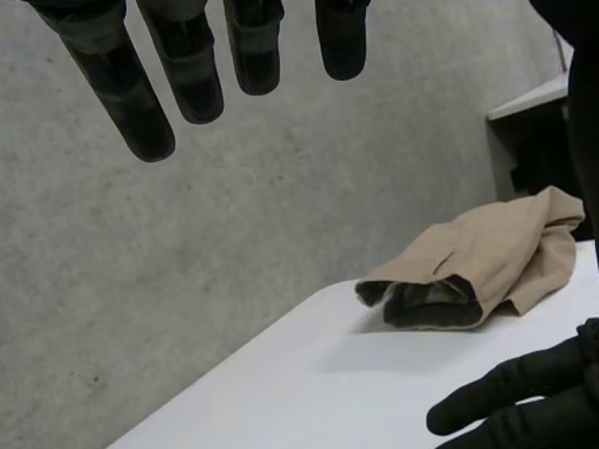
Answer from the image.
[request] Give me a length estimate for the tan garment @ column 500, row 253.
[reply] Roughly 259 mm
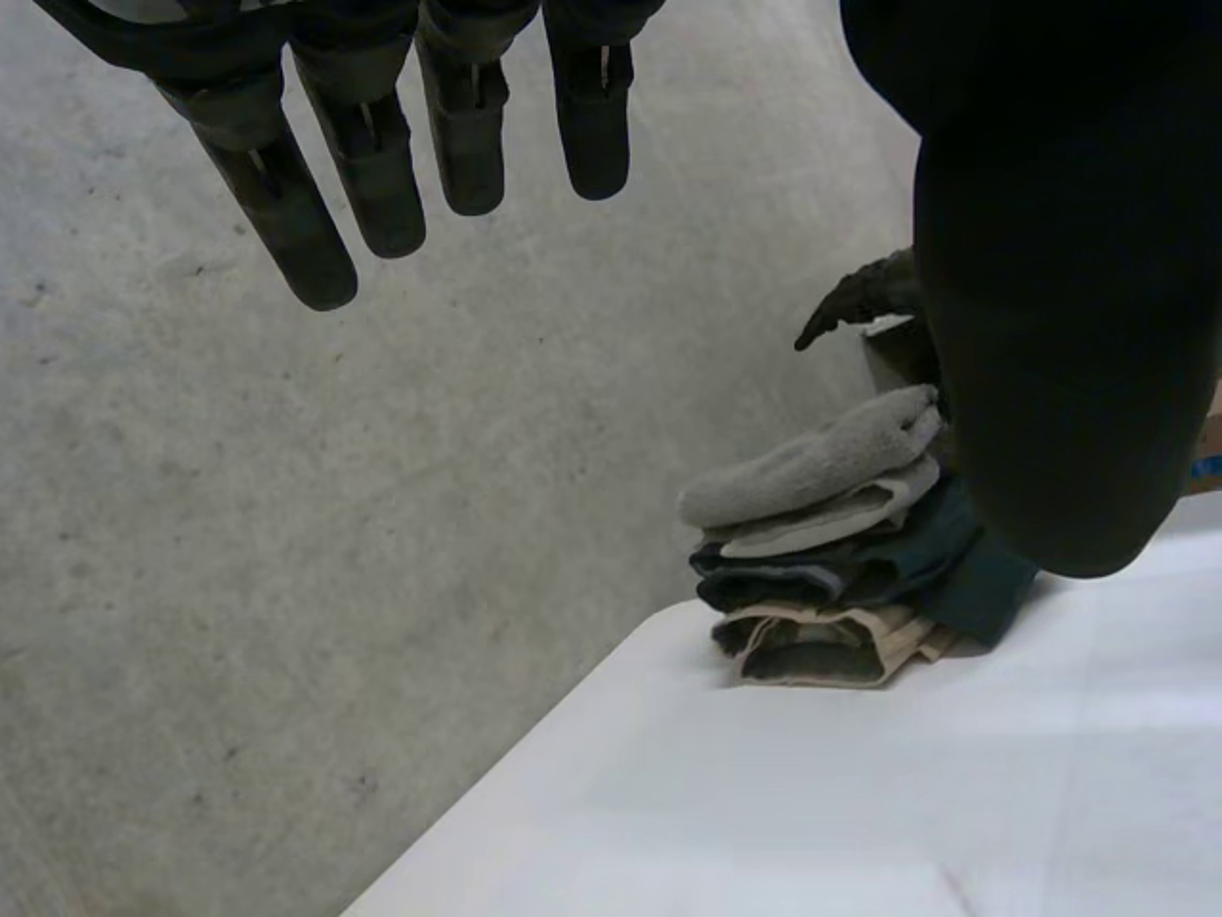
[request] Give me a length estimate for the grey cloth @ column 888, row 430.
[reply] Roughly 220 mm
